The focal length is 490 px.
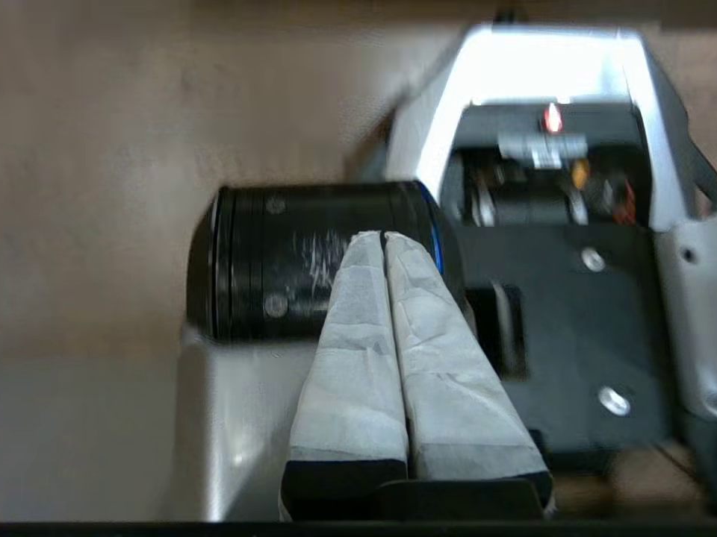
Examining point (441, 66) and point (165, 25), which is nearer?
point (441, 66)

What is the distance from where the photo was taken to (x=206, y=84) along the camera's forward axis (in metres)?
0.875

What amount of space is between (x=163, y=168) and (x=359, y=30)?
1.451ft

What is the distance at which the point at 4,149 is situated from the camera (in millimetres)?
865

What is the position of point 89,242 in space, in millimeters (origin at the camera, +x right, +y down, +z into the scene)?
(-515, -50, 898)

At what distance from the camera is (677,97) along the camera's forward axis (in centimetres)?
71.9

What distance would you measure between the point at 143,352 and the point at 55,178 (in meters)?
0.367

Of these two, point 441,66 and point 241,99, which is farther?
point 241,99

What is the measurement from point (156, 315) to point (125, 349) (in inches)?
3.58

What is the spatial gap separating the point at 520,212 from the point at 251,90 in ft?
1.713

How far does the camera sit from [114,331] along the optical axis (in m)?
0.917

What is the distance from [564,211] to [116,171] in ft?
2.578

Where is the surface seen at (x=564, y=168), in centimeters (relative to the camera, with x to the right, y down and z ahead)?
(31.2, -15.3, 75.1)

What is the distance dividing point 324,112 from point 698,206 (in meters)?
0.629

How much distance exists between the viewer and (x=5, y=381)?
881 mm

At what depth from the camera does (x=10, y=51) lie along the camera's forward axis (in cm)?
83.7

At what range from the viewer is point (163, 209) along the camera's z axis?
902 mm

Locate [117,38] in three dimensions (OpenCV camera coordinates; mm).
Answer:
(-432, -413, 849)

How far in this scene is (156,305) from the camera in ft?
3.016

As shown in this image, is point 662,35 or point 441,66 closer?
point 441,66

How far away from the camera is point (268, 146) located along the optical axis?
2.959ft
